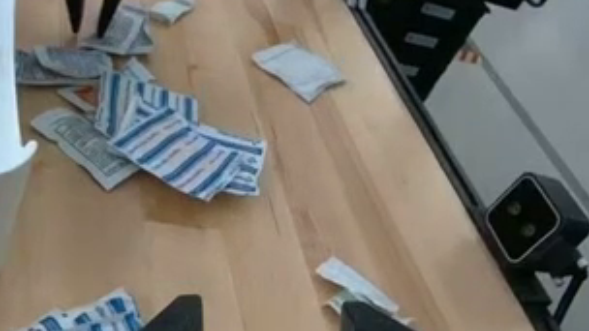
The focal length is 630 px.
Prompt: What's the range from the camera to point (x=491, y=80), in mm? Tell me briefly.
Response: Roughly 2852 mm from the viewpoint.

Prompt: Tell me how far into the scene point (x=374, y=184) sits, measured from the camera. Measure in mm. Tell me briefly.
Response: Somewhere near 424 mm.

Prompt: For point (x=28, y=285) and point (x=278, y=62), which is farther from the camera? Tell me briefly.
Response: Farther: point (x=278, y=62)

